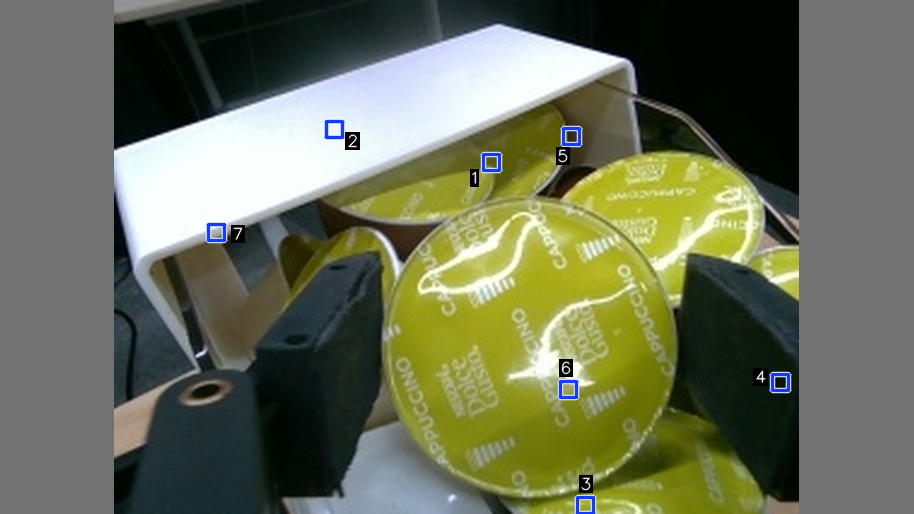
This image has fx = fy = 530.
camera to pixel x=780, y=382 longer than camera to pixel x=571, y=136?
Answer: No
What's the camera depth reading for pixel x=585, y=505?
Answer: 9 cm
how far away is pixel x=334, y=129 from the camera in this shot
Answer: 14 cm
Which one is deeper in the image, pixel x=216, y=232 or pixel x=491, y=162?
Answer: Pixel x=491, y=162
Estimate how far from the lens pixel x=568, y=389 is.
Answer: 8 cm
